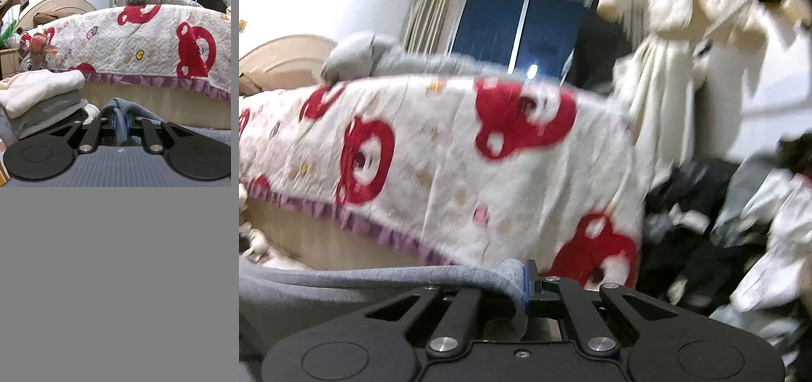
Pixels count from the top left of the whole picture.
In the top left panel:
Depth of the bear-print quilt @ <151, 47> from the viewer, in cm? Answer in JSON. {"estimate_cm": 43.9}
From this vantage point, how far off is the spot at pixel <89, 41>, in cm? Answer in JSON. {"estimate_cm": 55.2}
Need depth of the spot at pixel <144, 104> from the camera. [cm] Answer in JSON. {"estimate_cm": 54.1}
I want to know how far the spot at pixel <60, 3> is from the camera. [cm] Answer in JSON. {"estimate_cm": 104.5}
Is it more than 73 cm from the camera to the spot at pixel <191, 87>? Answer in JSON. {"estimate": false}
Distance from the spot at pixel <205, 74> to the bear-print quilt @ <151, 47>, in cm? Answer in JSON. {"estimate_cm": 24.7}
